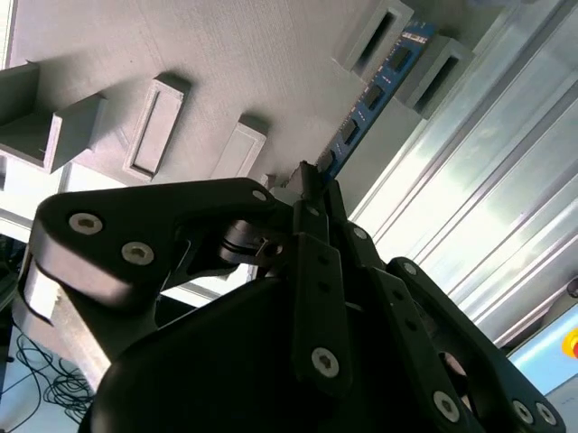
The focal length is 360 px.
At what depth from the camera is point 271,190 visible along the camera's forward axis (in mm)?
140

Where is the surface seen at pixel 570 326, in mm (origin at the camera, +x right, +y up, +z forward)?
(199, -79, 249)

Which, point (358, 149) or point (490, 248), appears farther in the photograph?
point (490, 248)

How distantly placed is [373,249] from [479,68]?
13.3 centimetres

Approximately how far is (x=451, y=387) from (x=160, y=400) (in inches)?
2.28

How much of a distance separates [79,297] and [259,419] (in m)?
0.043

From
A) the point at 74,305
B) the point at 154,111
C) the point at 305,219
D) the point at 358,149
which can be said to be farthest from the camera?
the point at 358,149

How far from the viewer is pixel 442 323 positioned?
0.107m

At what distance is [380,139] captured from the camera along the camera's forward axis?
206mm

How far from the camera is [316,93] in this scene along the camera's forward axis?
0.192 m

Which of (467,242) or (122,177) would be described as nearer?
(122,177)

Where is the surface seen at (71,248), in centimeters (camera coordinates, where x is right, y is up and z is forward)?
(-4.2, -0.7, 6.8)

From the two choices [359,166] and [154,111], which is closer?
[154,111]

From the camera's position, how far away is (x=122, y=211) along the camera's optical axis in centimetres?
8.3

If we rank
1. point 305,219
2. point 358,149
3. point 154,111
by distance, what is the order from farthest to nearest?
1. point 358,149
2. point 154,111
3. point 305,219

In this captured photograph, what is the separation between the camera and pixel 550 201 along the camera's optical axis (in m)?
0.233

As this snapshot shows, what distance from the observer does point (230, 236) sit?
112mm

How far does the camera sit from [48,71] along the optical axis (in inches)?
7.35

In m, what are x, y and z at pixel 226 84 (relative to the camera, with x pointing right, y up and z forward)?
(-0.033, 0.069, 0.189)

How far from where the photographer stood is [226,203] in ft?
0.342

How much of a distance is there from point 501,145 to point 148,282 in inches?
8.58

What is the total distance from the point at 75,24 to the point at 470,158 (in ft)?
0.748

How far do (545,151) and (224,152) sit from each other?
19.2 centimetres
